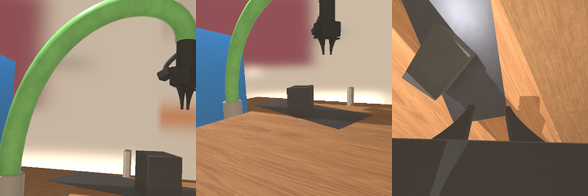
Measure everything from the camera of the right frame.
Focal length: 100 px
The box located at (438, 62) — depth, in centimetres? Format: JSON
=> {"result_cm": 19.8}
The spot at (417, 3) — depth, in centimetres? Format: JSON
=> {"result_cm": 23.7}
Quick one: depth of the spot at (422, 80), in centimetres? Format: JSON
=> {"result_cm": 21.3}
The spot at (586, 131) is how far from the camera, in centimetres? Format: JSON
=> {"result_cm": 141.0}
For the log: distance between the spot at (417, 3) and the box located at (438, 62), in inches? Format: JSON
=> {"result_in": 6.6}
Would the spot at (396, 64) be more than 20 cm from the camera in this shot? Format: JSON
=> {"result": true}
